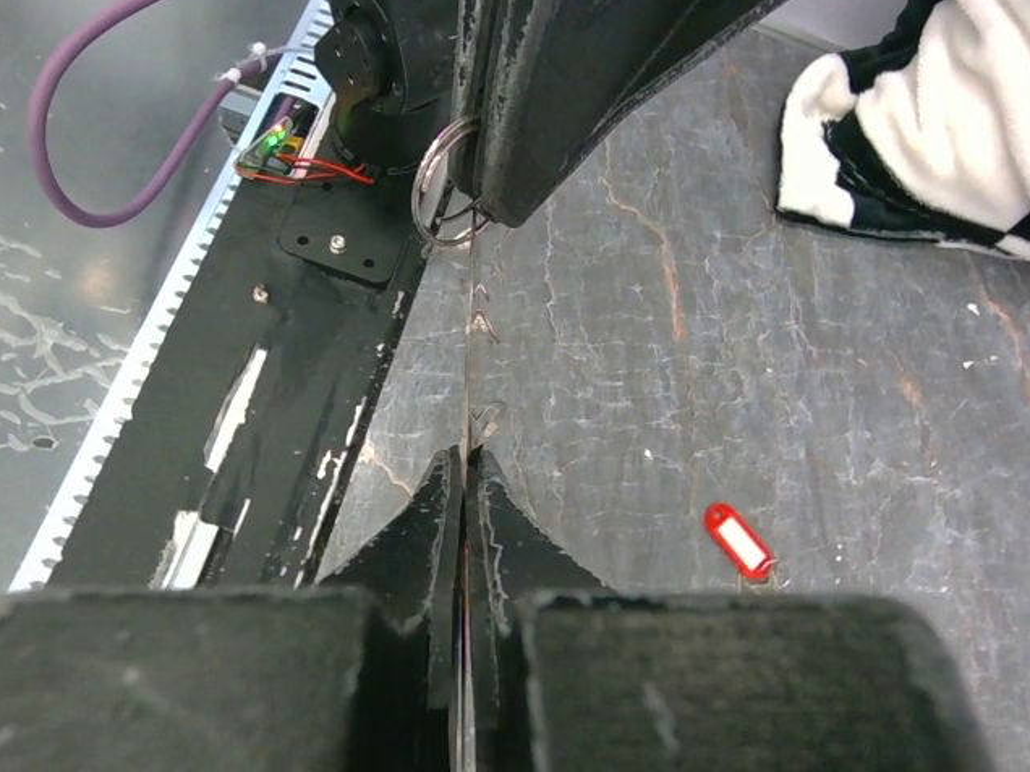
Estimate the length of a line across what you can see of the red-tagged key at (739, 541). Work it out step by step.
True size ≈ 4.9 cm
Edge pixels: (711, 506), (766, 575)
Size in pixels = sqrt((766 - 711)^2 + (575 - 506)^2) = 88 px
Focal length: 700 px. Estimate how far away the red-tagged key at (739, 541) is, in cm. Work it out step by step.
Depth = focal length * true size / size in pixels = 700 * 4.9 / 88 = 39.0 cm
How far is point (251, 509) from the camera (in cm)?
36.0
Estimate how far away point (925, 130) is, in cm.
45.6
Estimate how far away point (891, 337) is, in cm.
47.7
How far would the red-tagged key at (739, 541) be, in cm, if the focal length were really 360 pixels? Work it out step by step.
Depth = focal length * true size / size in pixels = 360 * 4.9 / 88 = 20.0 cm
